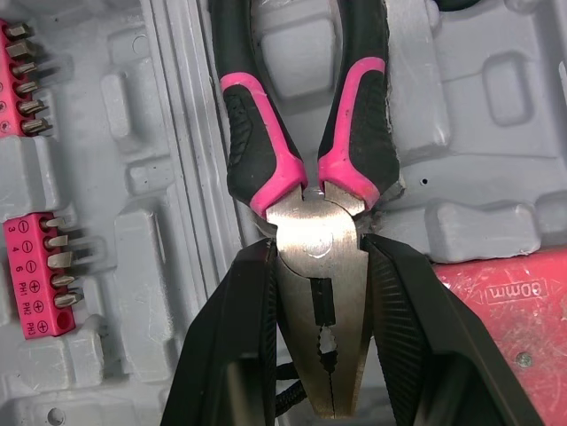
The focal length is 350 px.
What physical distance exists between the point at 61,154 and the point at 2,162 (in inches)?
0.85

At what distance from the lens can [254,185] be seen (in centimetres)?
9.1

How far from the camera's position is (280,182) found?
0.090m

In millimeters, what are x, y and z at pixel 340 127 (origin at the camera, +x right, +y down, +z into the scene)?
(15, -23, 92)

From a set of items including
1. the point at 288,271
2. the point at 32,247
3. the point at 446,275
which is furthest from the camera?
the point at 32,247

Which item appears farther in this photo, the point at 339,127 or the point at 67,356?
the point at 67,356

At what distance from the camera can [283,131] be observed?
0.094 m

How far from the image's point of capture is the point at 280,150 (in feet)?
0.300

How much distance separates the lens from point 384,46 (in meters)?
0.102

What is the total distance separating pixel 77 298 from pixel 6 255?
36 mm

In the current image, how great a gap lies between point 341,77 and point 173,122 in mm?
67

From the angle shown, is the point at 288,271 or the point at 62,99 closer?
the point at 288,271

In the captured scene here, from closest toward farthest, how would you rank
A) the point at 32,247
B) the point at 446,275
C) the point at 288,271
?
the point at 288,271 → the point at 446,275 → the point at 32,247

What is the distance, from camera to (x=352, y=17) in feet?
0.335

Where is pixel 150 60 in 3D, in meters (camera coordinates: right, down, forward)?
(-0.053, -0.061, 0.135)

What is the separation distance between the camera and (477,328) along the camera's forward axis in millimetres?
62

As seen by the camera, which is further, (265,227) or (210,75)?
(210,75)

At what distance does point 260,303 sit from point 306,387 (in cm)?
3.8

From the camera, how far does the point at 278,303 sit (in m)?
0.087

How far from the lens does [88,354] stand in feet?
0.434

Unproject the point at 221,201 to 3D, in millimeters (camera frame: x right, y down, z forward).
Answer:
(-23, -5, 125)

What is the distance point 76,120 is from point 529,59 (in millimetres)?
171

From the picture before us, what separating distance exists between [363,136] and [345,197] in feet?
0.055
